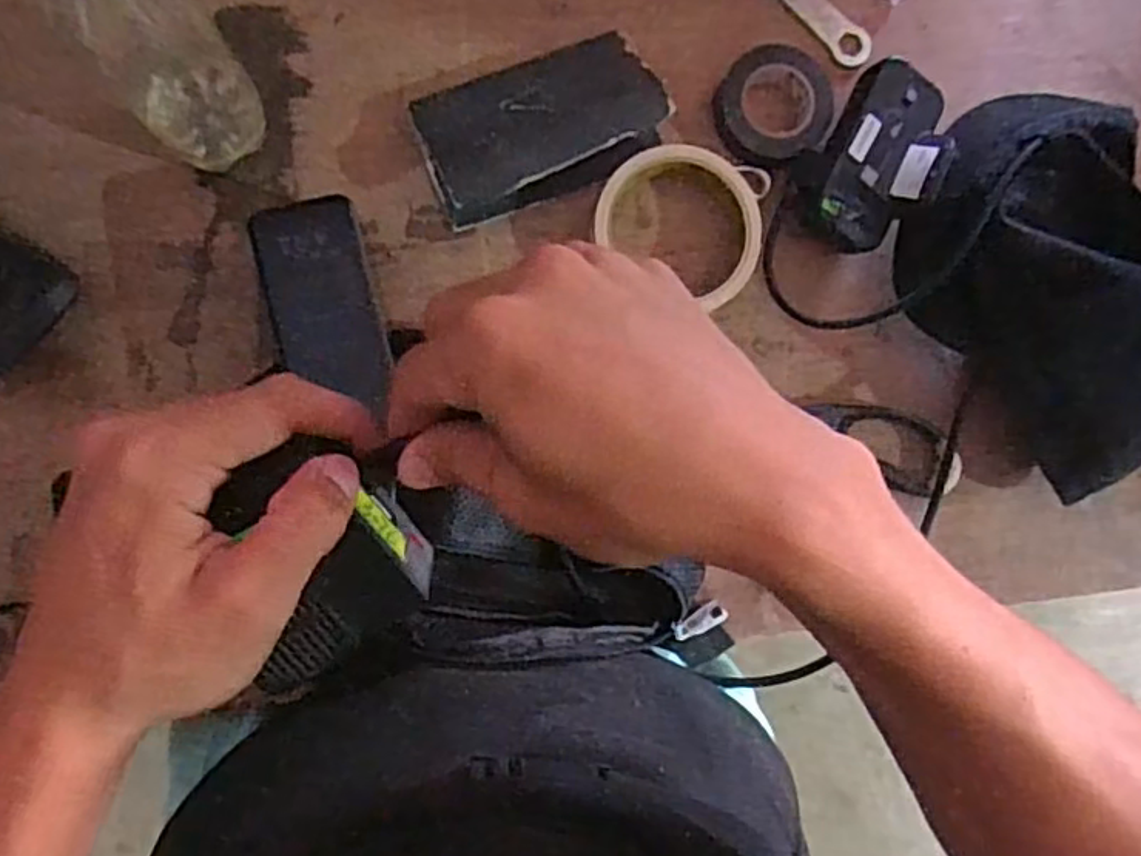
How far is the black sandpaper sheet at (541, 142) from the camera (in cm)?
49.1
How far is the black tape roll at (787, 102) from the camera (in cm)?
51.1
